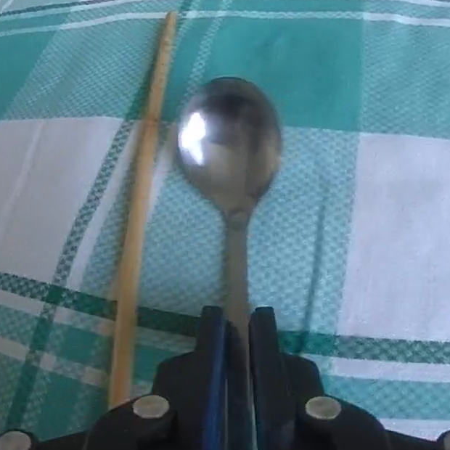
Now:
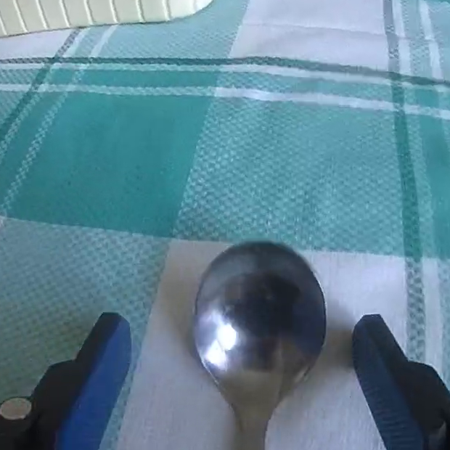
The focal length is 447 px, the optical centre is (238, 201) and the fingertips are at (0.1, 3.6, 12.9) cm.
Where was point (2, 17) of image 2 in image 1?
out of view
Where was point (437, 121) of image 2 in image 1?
out of view
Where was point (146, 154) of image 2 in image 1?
[318, 65]
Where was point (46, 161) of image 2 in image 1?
[216, 74]
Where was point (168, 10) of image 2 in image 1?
out of view
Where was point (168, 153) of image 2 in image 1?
[338, 64]
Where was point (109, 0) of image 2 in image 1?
out of view
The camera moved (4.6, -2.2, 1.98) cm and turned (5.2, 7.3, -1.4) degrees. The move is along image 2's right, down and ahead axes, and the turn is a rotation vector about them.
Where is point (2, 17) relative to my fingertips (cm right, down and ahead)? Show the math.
Match in image 1: out of view, so can't triangulate
Depth by eye ≈ 22.4 cm
Right of the camera ≈ -14.2 cm
Down from the camera ≈ -11.1 cm
From the fingertips = (right, down, depth) - fingertips = (-14.2, -11.1, 22.4) - (0.1, 3.6, 12.9) = (-14.3, -14.7, 9.5) cm
Between the fingers? no
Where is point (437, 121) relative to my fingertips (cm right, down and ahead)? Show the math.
Match in image 1: out of view, so can't triangulate
Depth by eye ≈ 17.4 cm
Right of the camera ≈ 8.4 cm
Down from the camera ≈ -3.4 cm
From the fingertips = (right, down, depth) - fingertips = (8.4, -3.4, 17.4) - (0.1, 3.6, 12.9) = (8.3, -7.0, 4.5) cm
Between the fingers? no
